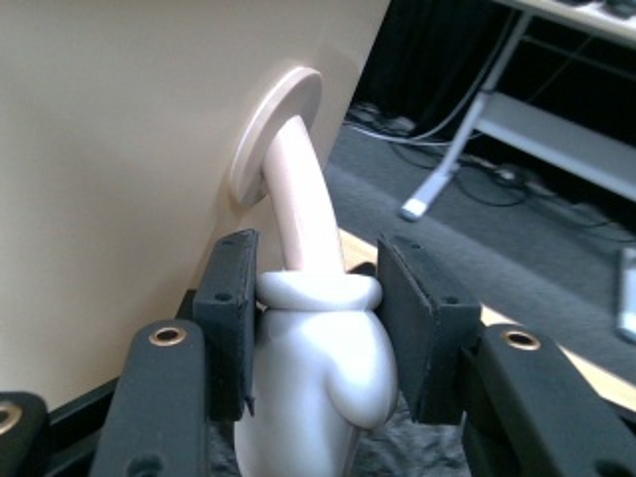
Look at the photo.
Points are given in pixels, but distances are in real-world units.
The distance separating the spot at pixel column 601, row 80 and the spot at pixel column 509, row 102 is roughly 0.31m.
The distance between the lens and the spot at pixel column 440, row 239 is 1.52m.
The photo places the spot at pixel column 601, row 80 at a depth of 1.58m.
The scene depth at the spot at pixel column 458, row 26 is 1.76m.
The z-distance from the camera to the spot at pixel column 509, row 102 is 1.59m.
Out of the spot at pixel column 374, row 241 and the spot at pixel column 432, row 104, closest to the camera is the spot at pixel column 374, row 241.
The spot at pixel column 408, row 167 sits 1.82m from the camera.
